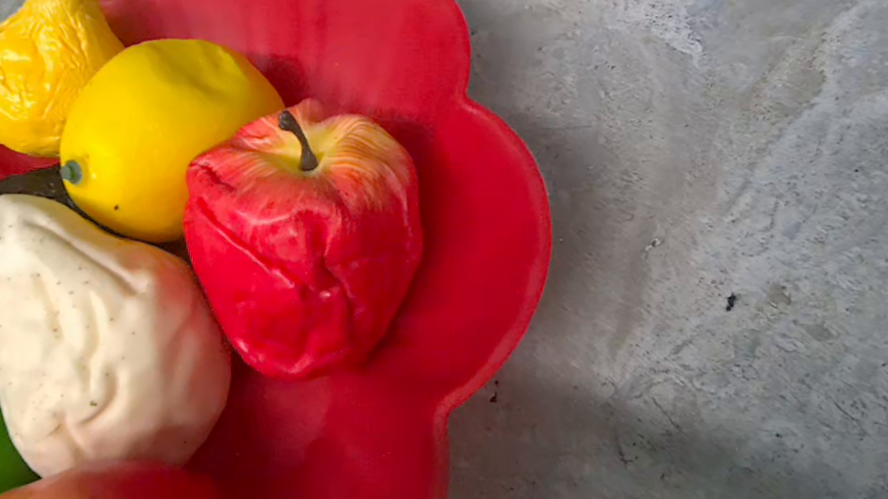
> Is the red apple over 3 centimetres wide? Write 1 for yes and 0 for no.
1
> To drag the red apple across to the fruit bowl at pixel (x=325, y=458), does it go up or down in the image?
Down
